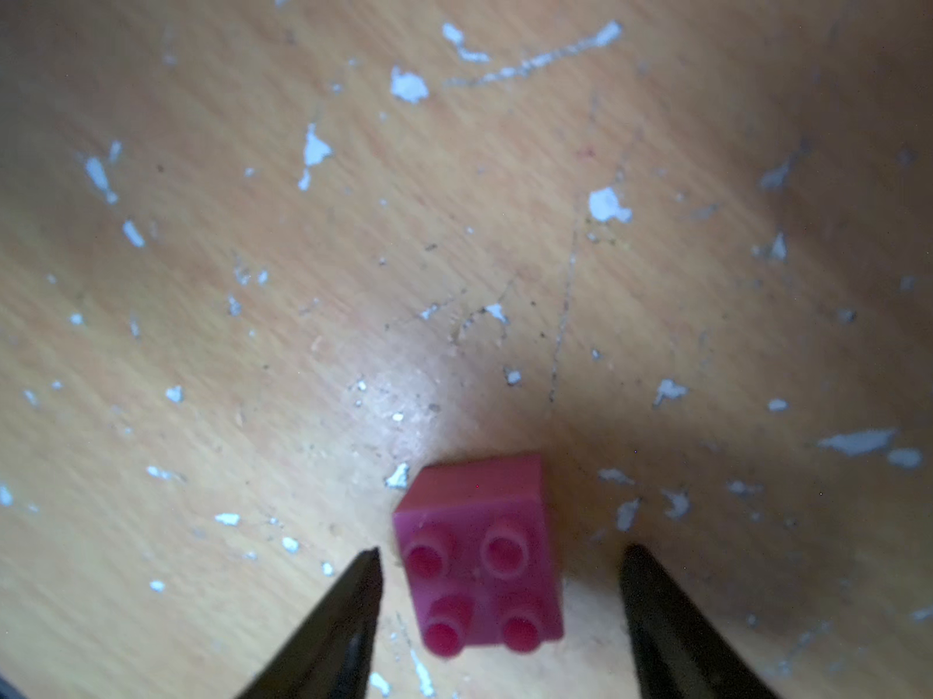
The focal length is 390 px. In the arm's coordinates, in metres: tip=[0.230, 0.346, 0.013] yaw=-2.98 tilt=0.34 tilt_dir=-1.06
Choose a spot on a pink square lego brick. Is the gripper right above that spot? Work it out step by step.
Pink square lego brick: at (470, 513)
Where the gripper would land: (491, 570)
Gap right in the image ≈ -0.002 m
Gap up in the image ≈ 0.023 m
Image right, in the arm's axes = (cos(yaw), sin(yaw)) = (cos(-2.98), sin(-2.98)) = (-0.987, -0.161)
Image up, in the arm's axes = (-sin(yaw), cos(yaw)) = (0.161, -0.987)
Move = gap right · image right + gap up · image up = -0.002 · (-0.987, -0.161) + 0.023 · (0.161, -0.987) = (0.006, -0.022) m
Goal = tip + move = (0.230, 0.346) + (0.006, -0.022) = (0.236, 0.324) m
Length of the move = √(0.006² + (-0.022)²) = 0.023 m
Lined up (within 0.02 m)? 0.023 ≥ 0.02, so no
